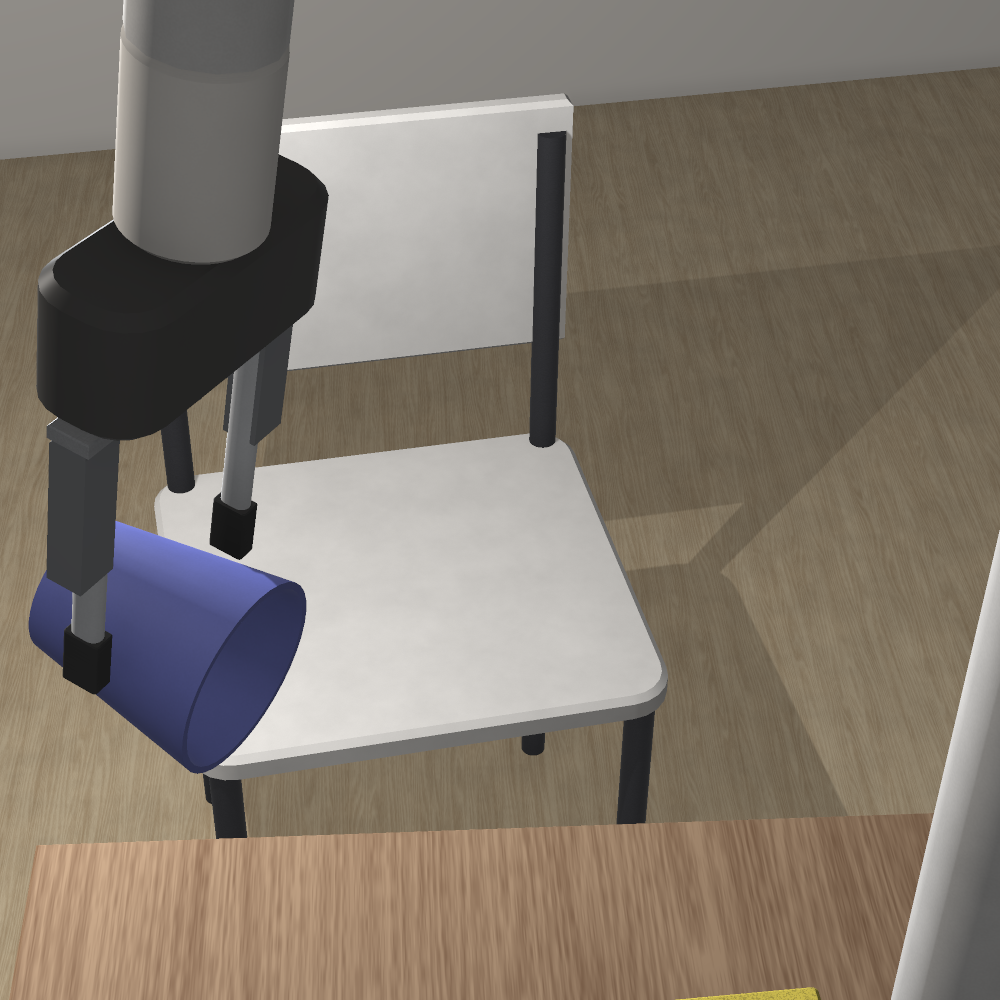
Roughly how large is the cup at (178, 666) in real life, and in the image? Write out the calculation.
Real span ≈ 7.4 cm
Edge pixels: (153, 741), (216, 556)
Apparent span = sqrt((216 - 153)^2 + (741 - 556)^2) = 195 px
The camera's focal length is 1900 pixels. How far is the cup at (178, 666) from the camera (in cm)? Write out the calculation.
Depth = focal length * real span / apparent span = 1900 * 7.4 / 195 = 72.1 cm
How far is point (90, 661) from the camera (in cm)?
68.9
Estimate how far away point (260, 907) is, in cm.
99.4
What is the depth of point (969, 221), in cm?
331.3
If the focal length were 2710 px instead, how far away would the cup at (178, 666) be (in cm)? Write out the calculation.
Depth = focal length * real span / apparent span = 2710 * 7.4 / 195 = 102.8 cm
